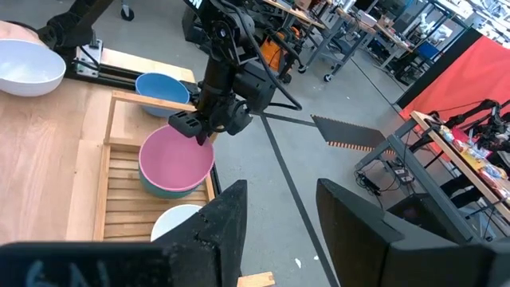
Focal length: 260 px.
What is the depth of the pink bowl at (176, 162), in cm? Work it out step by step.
True size: about 15.2 cm
Opposite edges: (141, 148), (207, 174)
Size in the image = sqrt((207 - 141)^2 + (174 - 148)^2) = 71 px
Distance from the camera = focal length * true size / size in the image = 260 * 15.2 / 71 = 55.7 cm
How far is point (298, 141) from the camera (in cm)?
258.9
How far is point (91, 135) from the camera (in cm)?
60.7
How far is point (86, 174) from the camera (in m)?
0.54
